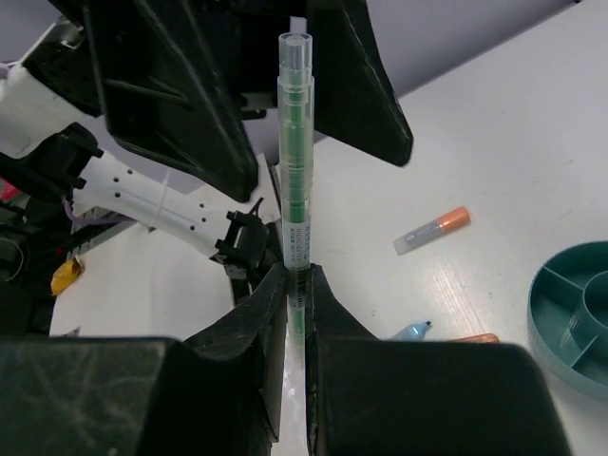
shallower of the green core at x=294, y=161 and pixel x=62, y=85: the green core at x=294, y=161
closest to lens, pixel x=587, y=23 or pixel x=65, y=132: pixel x=65, y=132
farther of pixel x=211, y=343 and pixel x=172, y=26: pixel x=172, y=26
farther from viewpoint pixel x=115, y=209 vs pixel x=209, y=82: pixel x=115, y=209
the green core at x=294, y=161 → pixel x=587, y=23 length: 801 mm
